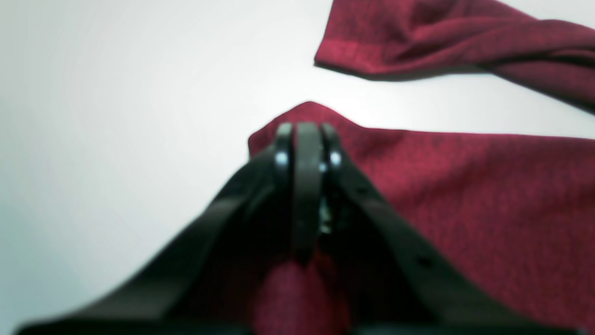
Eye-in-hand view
Query: The spot at pixel <13, 296> and the spot at pixel <198, 35>: how much farther off is the second one?
Result: 0.054 m
Query: Which has the lower depth value, the spot at pixel <52, 316> or the spot at pixel <176, 7>?
Result: the spot at pixel <52, 316>
Query: How far is the spot at pixel <198, 35> away from the spot at pixel <13, 296>?
Result: 0.174 m
Query: Work out how far the spot at pixel <52, 31> is from the camera's viewpoint.
Result: 0.212 m
Query: Give me the range from the camera to the spot at pixel <234, 164>.
Result: 0.162 m
Query: Looking at this photo, what's the depth of the spot at pixel <53, 147>?
Result: 0.175 m
Query: distance the spot at pixel <53, 147> and the spot at pixel <52, 31>
Result: 0.098 m
